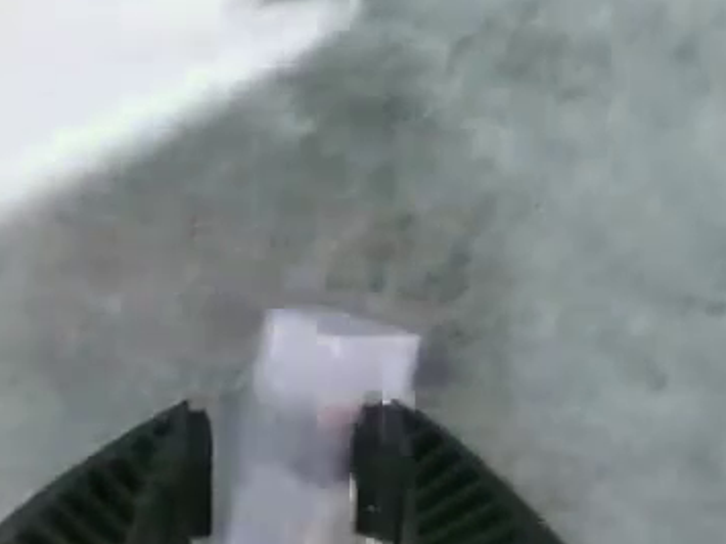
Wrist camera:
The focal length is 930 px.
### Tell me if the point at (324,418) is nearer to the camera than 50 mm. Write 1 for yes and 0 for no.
0

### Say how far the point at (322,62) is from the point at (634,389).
59 mm.

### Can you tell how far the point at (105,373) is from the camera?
127 mm.

